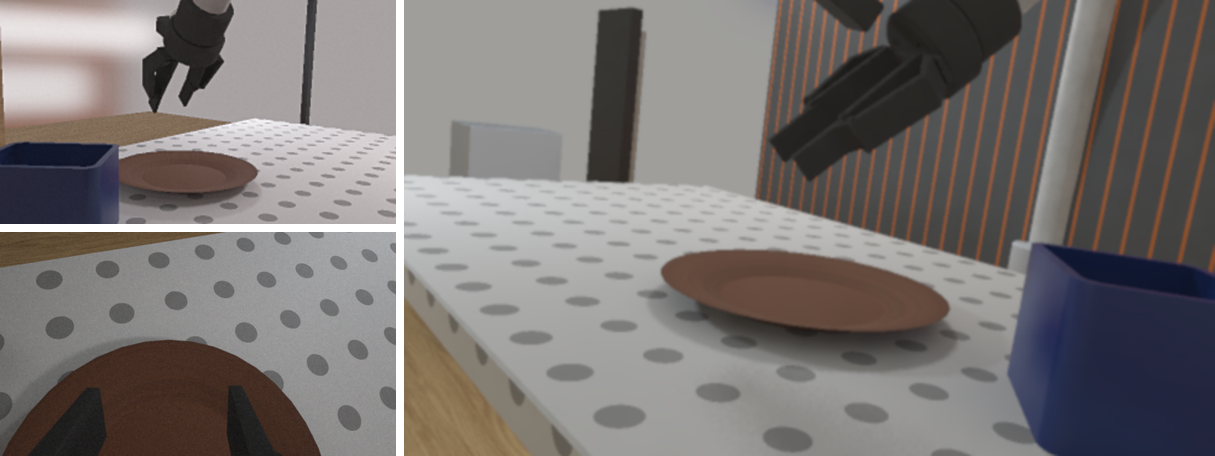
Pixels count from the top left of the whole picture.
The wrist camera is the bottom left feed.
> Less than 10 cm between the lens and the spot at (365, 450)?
no
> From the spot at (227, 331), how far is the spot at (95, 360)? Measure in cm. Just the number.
13
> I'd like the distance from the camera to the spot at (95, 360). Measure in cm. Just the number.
21
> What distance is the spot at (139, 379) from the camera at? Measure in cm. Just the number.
22
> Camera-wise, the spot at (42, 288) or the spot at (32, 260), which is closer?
spot at (42, 288)
